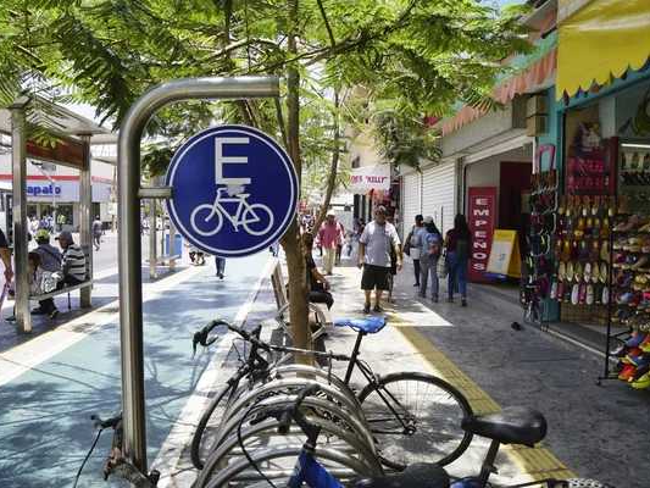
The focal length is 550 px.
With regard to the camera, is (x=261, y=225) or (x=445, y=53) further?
(x=445, y=53)

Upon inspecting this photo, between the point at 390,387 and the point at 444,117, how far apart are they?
8.87ft

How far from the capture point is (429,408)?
4.27 m

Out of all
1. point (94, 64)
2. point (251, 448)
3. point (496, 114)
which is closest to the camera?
point (94, 64)

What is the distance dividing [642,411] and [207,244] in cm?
475

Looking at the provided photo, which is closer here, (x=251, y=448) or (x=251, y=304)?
(x=251, y=448)

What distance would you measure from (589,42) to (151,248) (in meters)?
12.2

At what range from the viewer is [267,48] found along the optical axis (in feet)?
13.2

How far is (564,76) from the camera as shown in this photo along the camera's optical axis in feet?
16.7

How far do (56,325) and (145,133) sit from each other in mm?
5858

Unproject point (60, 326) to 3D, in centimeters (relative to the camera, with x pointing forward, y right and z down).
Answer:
(888, -418, 130)

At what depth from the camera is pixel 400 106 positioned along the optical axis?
16.0 feet

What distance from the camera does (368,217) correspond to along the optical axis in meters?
29.7

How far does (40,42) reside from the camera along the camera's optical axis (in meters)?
3.05

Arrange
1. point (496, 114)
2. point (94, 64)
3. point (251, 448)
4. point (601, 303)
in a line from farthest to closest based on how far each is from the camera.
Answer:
point (496, 114) → point (601, 303) → point (251, 448) → point (94, 64)

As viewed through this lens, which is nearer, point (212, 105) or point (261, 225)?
point (261, 225)

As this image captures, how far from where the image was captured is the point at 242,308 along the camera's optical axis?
10375 mm

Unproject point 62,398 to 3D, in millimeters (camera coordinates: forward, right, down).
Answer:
(5416, -2525, 1487)

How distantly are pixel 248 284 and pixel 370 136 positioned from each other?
4770 millimetres

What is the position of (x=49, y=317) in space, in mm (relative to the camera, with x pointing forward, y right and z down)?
(9508, -4657, 1247)

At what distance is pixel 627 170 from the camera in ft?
26.2

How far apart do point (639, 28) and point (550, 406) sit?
3.31 m

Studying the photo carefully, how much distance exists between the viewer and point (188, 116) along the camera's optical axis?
4.99 m
